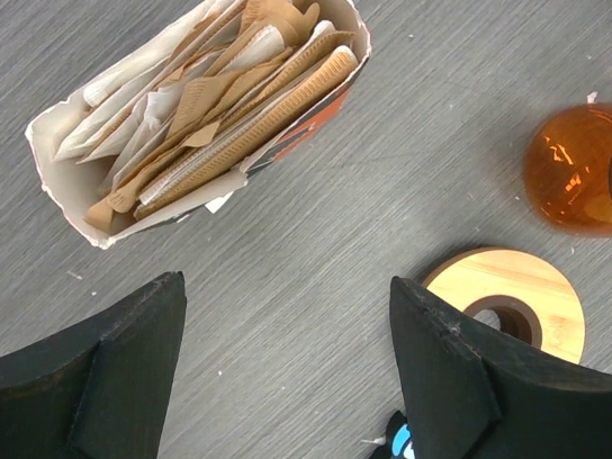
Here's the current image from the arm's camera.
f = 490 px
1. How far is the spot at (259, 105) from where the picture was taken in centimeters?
20.4
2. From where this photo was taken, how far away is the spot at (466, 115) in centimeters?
32.9
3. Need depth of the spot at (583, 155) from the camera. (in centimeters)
28.0
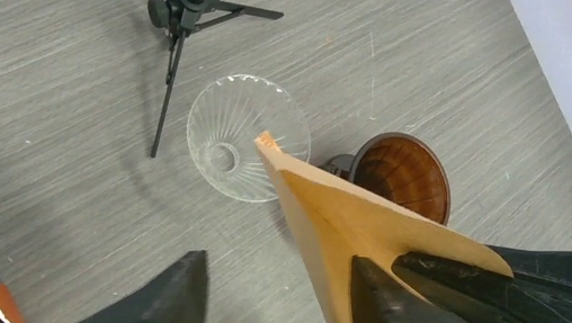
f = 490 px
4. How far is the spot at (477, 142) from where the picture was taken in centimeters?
57.0
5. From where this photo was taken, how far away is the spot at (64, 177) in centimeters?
37.4
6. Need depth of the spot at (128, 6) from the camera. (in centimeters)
42.3
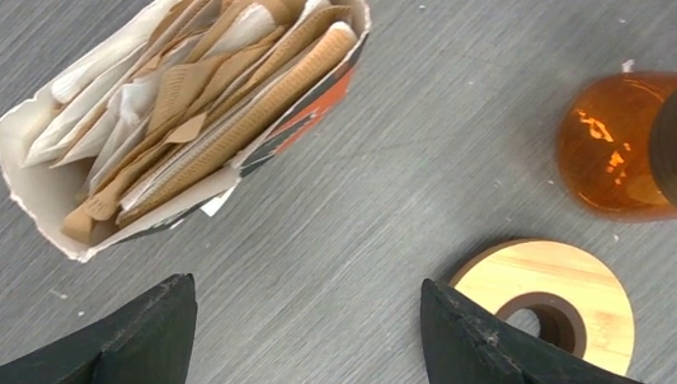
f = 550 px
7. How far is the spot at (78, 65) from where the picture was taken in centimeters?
18.8
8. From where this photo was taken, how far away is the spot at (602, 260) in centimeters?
35.0
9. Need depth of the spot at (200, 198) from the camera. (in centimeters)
19.5
